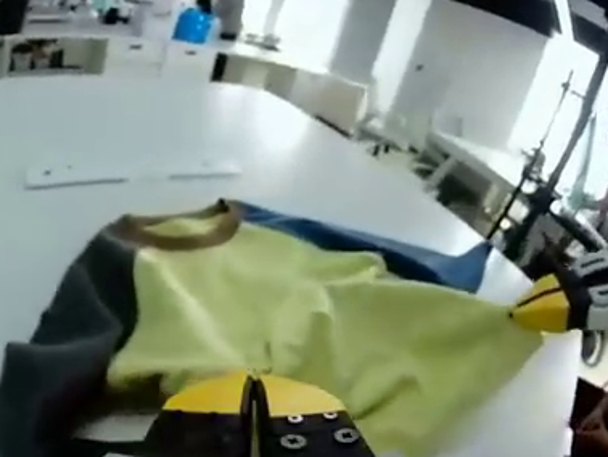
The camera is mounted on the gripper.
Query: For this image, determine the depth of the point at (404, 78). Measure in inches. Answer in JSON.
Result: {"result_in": 163.4}
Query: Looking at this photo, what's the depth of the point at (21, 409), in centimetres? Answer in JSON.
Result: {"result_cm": 12.5}
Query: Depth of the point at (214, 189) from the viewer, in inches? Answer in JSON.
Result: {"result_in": 16.8}
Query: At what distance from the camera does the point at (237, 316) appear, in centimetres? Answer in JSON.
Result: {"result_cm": 26.0}
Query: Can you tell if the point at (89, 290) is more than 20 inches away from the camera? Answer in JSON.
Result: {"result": false}
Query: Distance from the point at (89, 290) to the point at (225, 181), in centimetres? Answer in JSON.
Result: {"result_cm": 27.3}
